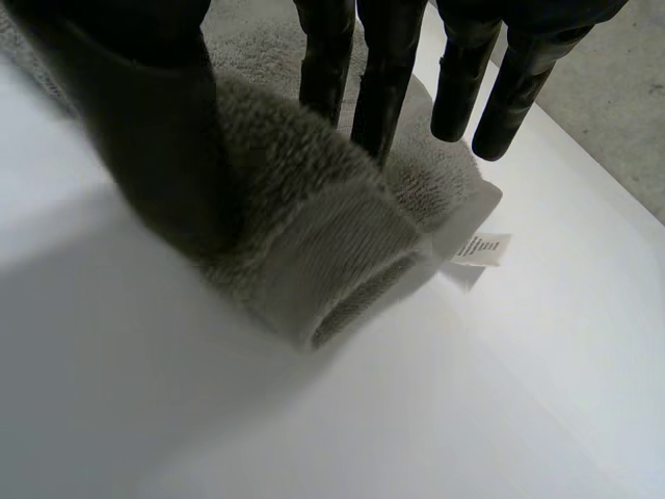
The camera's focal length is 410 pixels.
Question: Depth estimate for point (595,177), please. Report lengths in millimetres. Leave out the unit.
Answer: 521

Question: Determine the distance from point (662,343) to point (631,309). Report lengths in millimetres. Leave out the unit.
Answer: 32

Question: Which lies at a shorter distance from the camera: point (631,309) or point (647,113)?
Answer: point (631,309)

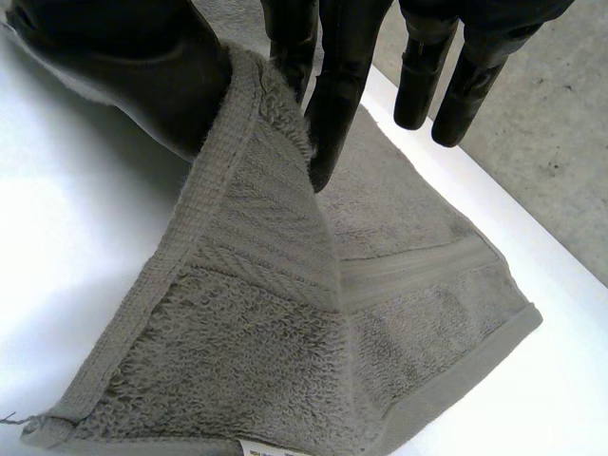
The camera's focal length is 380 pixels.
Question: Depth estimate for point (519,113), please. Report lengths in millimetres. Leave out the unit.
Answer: 604

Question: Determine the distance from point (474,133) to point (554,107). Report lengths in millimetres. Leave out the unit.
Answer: 121

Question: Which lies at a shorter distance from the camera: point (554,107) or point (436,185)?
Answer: point (436,185)

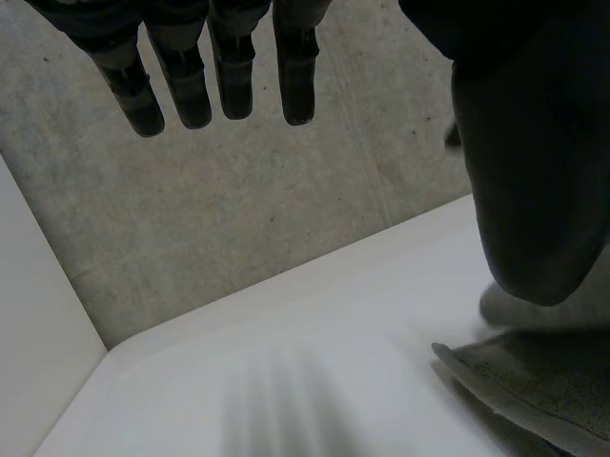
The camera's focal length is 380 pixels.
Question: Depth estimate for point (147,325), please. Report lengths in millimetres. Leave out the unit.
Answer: 674

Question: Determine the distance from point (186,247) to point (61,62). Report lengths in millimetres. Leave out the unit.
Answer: 352

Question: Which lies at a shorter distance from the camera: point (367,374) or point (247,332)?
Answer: point (367,374)

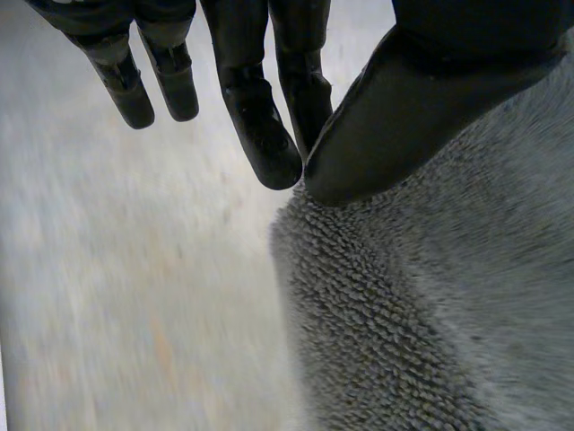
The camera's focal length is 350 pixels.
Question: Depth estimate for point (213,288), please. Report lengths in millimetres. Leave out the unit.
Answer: 580

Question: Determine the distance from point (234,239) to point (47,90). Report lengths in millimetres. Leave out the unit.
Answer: 614

